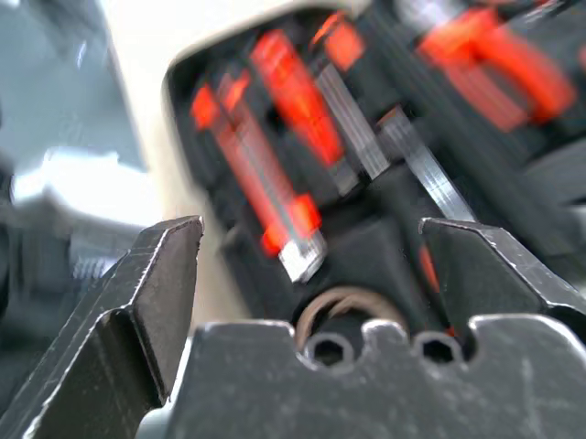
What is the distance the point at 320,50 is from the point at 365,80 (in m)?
0.040

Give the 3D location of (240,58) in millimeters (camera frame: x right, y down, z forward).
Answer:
(-32, -106, 243)

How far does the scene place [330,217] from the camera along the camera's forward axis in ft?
0.666

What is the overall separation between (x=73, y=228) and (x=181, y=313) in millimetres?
336

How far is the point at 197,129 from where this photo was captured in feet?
0.732

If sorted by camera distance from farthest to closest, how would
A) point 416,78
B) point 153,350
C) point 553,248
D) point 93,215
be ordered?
point 93,215
point 416,78
point 553,248
point 153,350

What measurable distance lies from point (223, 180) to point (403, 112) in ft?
0.374

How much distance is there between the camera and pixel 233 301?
8.04 inches

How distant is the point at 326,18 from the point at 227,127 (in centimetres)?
11.0

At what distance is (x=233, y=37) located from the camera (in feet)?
0.804

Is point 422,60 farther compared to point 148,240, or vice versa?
point 422,60

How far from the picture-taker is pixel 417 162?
202 millimetres

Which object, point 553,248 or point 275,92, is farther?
point 275,92

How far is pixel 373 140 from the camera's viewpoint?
0.209 metres

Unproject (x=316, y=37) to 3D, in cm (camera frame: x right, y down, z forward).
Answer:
(1.9, -12.2, 24.7)

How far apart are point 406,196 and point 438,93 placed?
68 millimetres

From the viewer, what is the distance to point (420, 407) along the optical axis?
39mm

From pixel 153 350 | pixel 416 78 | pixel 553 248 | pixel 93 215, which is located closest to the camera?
pixel 153 350

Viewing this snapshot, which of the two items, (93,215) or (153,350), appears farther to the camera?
(93,215)

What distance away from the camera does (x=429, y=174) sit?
0.199 metres

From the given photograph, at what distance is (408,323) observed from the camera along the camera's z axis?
0.169 m

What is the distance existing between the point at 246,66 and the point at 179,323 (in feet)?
0.664

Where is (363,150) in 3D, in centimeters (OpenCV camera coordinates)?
(4.3, -3.8, 20.8)
